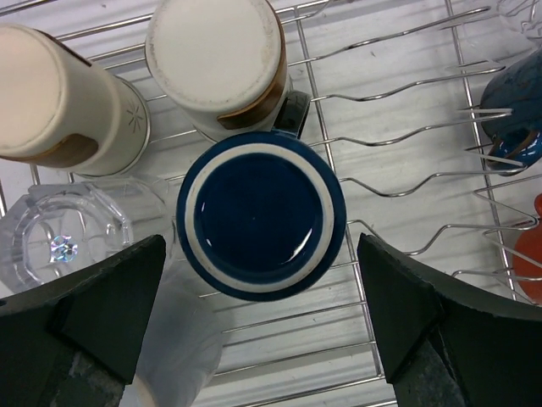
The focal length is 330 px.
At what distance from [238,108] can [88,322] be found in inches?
4.30

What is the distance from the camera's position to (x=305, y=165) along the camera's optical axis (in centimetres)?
15.0

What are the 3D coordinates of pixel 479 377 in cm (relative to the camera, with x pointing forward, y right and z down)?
(6.7, 4.2, 3.5)

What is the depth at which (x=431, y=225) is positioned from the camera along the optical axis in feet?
0.860

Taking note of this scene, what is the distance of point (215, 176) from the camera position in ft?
0.510

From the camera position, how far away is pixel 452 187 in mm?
261

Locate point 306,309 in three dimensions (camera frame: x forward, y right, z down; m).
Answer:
(0.266, 0.024, 0.083)

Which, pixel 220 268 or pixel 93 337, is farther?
pixel 220 268

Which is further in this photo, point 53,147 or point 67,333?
point 53,147

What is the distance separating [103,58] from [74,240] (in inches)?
7.18

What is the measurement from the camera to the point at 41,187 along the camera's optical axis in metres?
0.153

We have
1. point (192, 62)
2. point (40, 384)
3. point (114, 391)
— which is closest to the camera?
point (40, 384)

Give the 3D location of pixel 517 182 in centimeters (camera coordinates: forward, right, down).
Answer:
(25.9, 19.1, -1.9)

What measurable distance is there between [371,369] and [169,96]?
25.0cm

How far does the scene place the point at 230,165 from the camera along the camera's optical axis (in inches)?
6.09

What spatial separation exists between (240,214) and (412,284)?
3.36 inches

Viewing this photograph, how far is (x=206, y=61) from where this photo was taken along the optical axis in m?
0.154

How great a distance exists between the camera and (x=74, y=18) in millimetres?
268

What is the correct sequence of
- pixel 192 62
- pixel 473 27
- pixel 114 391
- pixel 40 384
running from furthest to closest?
pixel 473 27
pixel 192 62
pixel 114 391
pixel 40 384

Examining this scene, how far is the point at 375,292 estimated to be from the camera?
4.95 inches

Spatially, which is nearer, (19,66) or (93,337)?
(93,337)

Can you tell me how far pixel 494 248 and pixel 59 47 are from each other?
0.320 m

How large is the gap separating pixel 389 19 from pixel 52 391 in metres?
0.302
